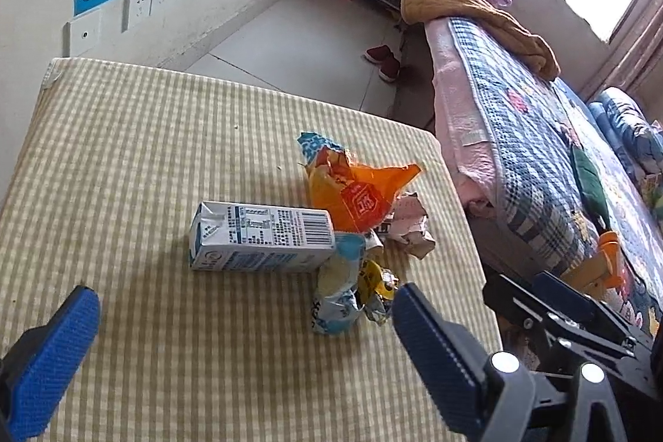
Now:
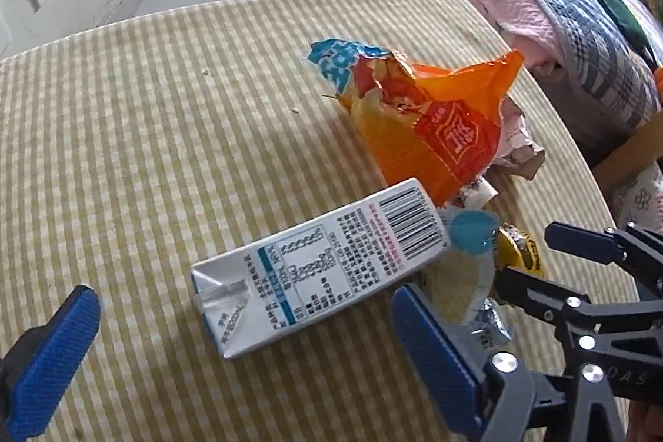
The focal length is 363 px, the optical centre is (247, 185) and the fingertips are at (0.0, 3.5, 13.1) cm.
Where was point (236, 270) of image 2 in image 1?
[221, 210]
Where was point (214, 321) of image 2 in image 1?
[203, 227]
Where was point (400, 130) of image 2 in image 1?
[332, 192]
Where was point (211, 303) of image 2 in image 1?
[204, 219]
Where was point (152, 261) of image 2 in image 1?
[170, 209]
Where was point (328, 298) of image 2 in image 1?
[260, 240]
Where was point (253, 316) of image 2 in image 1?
[222, 232]
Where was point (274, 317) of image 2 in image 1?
[231, 236]
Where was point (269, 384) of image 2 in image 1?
[209, 295]
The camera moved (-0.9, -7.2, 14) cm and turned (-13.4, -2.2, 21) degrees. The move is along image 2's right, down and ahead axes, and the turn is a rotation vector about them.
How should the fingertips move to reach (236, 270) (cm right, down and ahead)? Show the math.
Match in image 1: (221, 210)
Lens distortion: small
Without the rotation = (221, 210) rotated by (13.4, 2.2, -21) degrees = (230, 132)
Disparity in y = 132 - 270 = -138 px
Pixels from centre = 132 - 185 = -53 px
Depth = (focal length × move down - pixels from centre × move ahead) / disparity = (363 × (-7.2) - (-53) × 14) / (-138) = (-2613.6 - (-742)) / (-138) = -1871.6 / (-138) = 13.6 cm
Right of the camera = (x - centre x) × depth / focal length = (236 - 247) × 13.6 / 363 = -0.4 cm
Down from the camera = (y - centre y) × depth / focal length = (270 - 185) × 13.6 / 363 = 3.2 cm
Offset = (right, down, depth) - fingertips = (-0.4, 3.2, 13.6) - (0.0, 3.5, 13.1) = (-0.4, -0.3, 0.5) cm
Between the fingers? maybe
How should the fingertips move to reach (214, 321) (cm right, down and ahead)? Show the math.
Match in image 1: (203, 227)
Lens distortion: small
Without the rotation = (203, 227) rotated by (13.4, 2.2, -21) degrees = (219, 154)
Disparity in y = 154 - 321 = -167 px
Pixels from centre = 154 - 185 = -31 px
Depth = (focal length × move down - pixels from centre × move ahead) / disparity = (363 × (-7.2) - (-31) × 14) / (-167) = (-2613.6 - (-434)) / (-167) = -2179.6 / (-167) = 13.1 cm
Right of the camera ≈ -1.3 cm
Down from the camera ≈ 5.2 cm
Offset = (right, down, depth) - fingertips = (-1.3, 5.2, 13.1) - (0.0, 3.5, 13.1) = (-1.3, 1.7, 0.0) cm
Between the fingers? maybe
